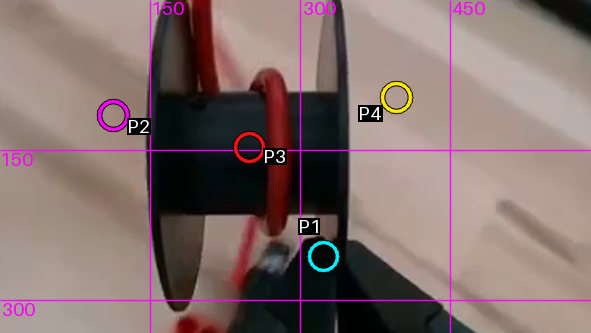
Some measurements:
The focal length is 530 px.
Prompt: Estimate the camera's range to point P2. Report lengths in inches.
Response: 8.6 inches

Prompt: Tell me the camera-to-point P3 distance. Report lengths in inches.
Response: 4.3 inches

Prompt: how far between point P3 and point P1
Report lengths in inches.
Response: 1.1 inches

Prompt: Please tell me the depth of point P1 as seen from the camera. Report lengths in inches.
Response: 3.6 inches

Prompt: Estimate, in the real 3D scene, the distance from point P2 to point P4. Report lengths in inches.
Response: 4.8 inches

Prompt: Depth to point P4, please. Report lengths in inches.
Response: 9.2 inches

